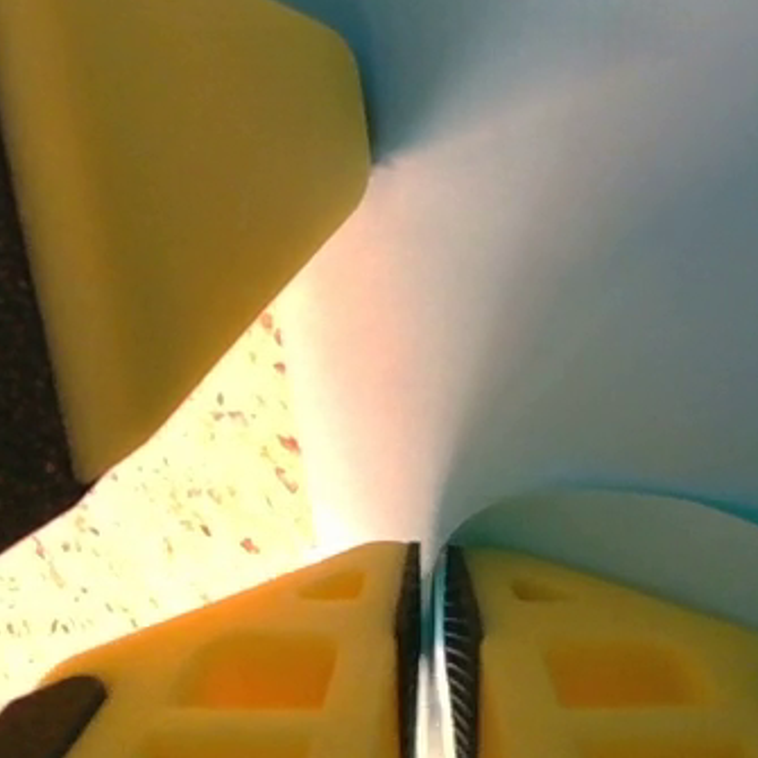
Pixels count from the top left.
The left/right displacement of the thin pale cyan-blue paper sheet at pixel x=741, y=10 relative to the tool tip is 2.1 centimetres to the right.
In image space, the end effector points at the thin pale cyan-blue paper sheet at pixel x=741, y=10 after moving up.
